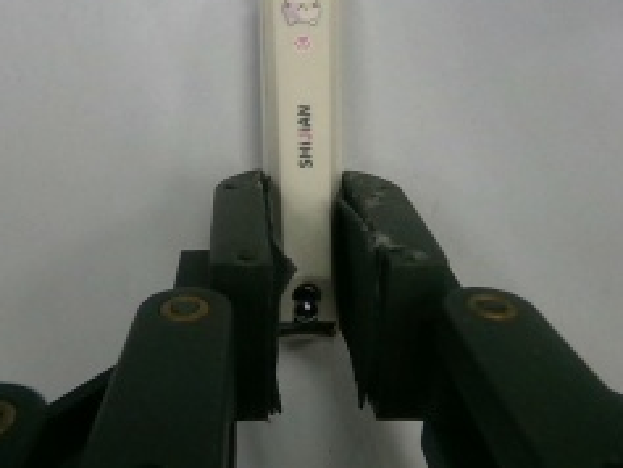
Q: What distance separates point (227, 1) from the camera, in cm?
A: 11.6
Q: Point (353, 287): more than 20 centimeters from the lens or not? Answer yes or no.
A: No
Q: Looking at this photo, what's the depth of point (619, 143), in cm?
A: 11.7
Q: What's the depth to the cream nail clipper at pixel (306, 77), in cm?
A: 9.5
Q: Roughly how far is the cream nail clipper at pixel (306, 77) from point (353, 287) in the actual scene, in cm?
A: 3.6
